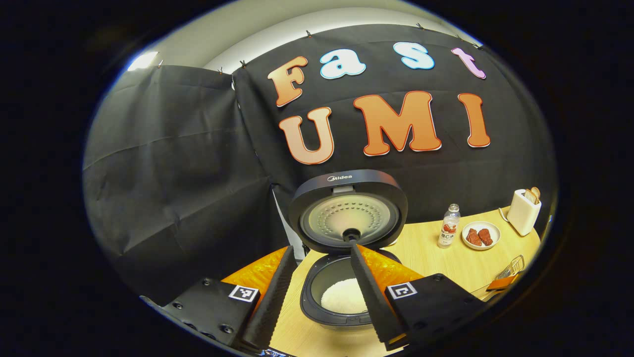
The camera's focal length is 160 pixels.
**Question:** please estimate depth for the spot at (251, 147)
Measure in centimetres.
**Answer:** about 101.7 centimetres

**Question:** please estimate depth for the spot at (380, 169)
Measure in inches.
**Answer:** about 27.8 inches

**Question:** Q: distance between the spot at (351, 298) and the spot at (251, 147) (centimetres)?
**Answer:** about 108.8 centimetres

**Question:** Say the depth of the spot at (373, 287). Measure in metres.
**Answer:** about 0.069 metres

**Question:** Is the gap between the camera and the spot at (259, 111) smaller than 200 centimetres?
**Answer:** yes

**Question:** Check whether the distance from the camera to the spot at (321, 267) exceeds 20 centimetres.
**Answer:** yes

